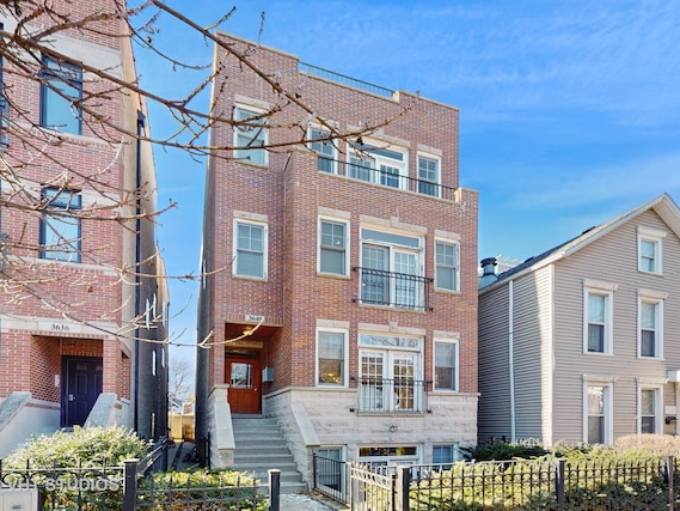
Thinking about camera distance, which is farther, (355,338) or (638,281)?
(638,281)

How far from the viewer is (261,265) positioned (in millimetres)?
14172

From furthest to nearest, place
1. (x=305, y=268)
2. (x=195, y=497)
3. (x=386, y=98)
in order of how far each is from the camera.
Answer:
(x=386, y=98) → (x=305, y=268) → (x=195, y=497)

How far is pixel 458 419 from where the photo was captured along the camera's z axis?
14.7 metres

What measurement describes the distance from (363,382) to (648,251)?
10861 mm

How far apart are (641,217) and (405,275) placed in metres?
8.70

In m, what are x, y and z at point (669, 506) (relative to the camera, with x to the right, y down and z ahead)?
(5.51, 4.19, 9.33)

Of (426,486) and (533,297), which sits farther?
(533,297)

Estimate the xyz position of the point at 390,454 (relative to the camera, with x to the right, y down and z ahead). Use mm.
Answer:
(1246, 4931, 13756)

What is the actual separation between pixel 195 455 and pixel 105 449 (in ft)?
26.3

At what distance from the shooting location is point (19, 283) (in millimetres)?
4160

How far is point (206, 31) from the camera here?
9.21 feet

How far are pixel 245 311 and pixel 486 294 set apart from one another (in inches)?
352

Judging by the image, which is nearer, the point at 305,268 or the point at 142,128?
the point at 305,268

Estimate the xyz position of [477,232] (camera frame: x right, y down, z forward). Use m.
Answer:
(3.97, -0.66, 16.03)

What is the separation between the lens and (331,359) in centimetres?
1365

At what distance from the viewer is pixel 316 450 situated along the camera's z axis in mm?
11275

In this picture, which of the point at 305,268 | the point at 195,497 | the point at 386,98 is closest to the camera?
the point at 195,497

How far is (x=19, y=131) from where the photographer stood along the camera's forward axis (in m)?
4.36

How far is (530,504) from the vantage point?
7.83 metres

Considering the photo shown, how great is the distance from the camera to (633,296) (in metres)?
17.4

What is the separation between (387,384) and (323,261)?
3561mm

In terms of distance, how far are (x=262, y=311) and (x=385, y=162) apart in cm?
569
